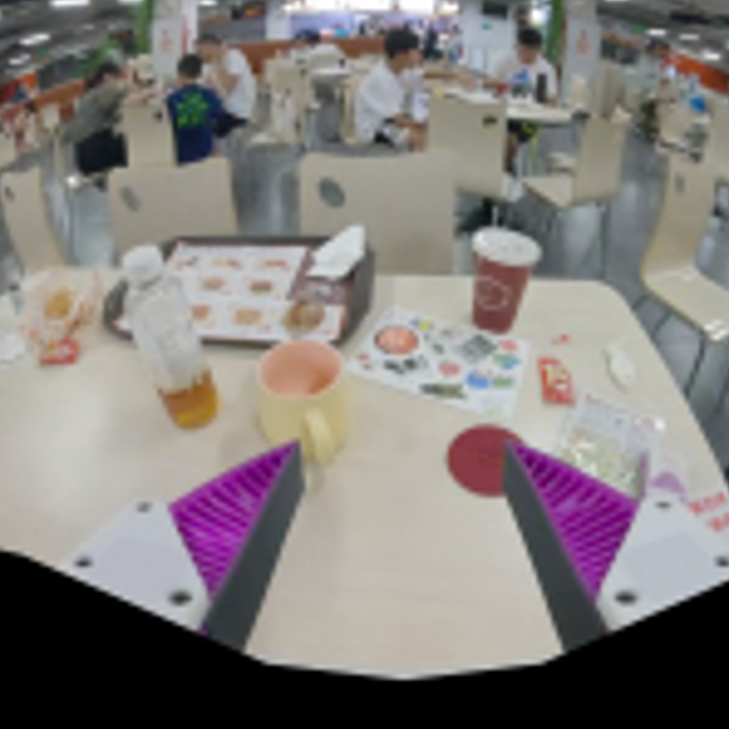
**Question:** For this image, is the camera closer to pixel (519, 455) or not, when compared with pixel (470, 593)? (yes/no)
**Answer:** Yes.

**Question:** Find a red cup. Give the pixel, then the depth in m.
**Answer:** (504, 273), 0.508 metres

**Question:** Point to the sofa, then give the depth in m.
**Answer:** There isn't a sofa in this view.

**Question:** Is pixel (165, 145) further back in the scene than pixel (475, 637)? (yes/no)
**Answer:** Yes.

